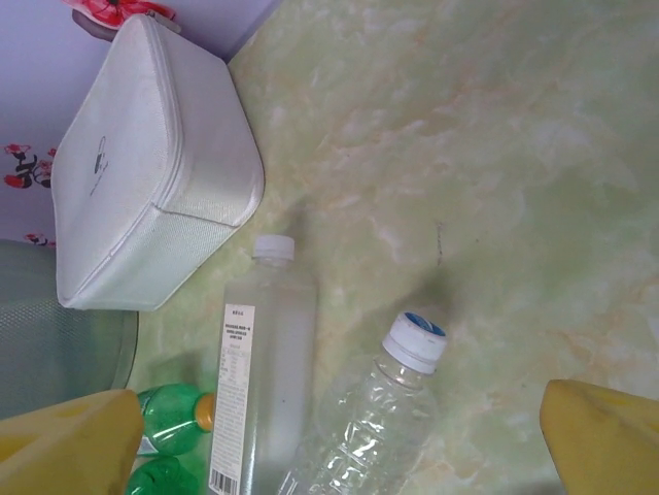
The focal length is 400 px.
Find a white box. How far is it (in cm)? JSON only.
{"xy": [159, 169], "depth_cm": 31.6}
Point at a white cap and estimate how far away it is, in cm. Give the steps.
Pixel: (415, 340)
Opposite edges: (390, 329), (439, 355)
Size in pixels = sqrt((439 - 390)^2 + (355 - 329)^2) = 55 px
Physical size ≈ 2.8 cm
Depth = focal length * physical size / size in pixels = 400 * 2.8 / 55 = 20.4 cm
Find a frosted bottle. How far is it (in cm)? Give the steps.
Pixel: (269, 322)
Opposite edges: (219, 362), (311, 371)
Size in pixels = sqrt((311 - 219)^2 + (371 - 362)^2) = 92 px
Physical size ≈ 6.6 cm
Depth = focal length * physical size / size in pixels = 400 * 6.6 / 92 = 28.7 cm
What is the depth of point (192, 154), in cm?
31.7
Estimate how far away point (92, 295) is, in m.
0.39
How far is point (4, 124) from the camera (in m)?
0.49
